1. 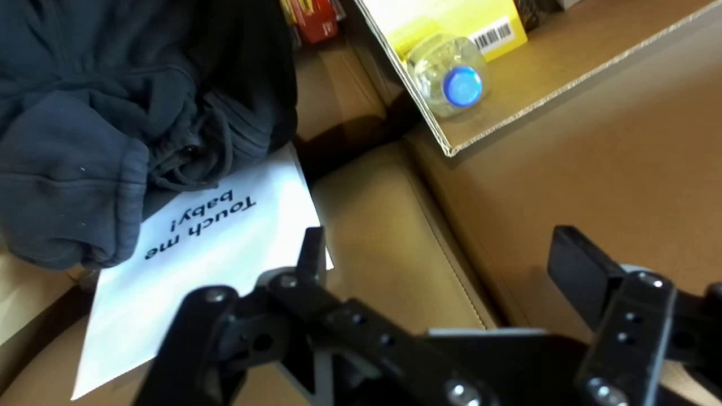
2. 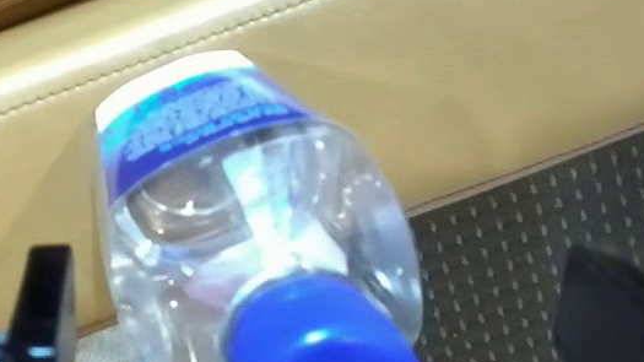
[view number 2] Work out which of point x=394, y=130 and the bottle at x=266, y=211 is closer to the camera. bottle at x=266, y=211
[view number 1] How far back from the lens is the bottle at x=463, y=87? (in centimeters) 40.1
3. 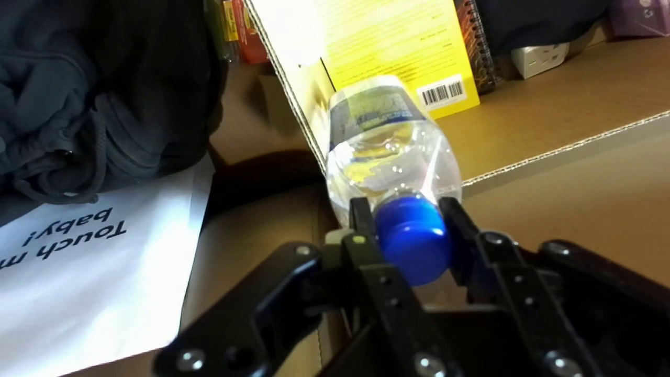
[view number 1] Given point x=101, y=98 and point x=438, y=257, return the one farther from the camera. point x=101, y=98
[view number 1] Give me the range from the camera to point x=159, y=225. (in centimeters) 45.8
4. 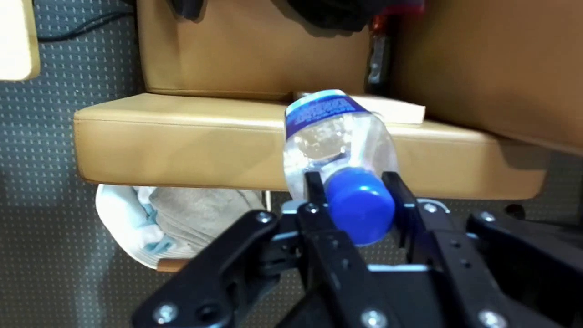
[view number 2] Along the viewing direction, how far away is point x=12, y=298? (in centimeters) 28.7
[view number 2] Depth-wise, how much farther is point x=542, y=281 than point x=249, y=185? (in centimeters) 86.5
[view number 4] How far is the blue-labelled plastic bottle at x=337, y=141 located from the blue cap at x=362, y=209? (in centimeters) 4.7
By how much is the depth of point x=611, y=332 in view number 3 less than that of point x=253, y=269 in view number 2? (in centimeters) 6.3
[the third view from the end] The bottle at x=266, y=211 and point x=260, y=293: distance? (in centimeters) 2.7
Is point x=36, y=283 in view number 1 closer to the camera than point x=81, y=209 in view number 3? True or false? false
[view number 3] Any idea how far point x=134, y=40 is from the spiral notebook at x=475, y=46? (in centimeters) 33.9
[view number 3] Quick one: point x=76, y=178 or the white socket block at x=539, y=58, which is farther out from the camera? white socket block at x=539, y=58
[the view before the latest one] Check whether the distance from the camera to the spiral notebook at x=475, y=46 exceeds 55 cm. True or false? false
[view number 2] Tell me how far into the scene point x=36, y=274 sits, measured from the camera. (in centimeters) 14.1
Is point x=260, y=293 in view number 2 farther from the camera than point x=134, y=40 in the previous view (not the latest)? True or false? false
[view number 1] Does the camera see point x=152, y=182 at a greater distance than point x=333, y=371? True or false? true
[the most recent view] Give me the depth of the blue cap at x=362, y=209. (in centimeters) 14.6
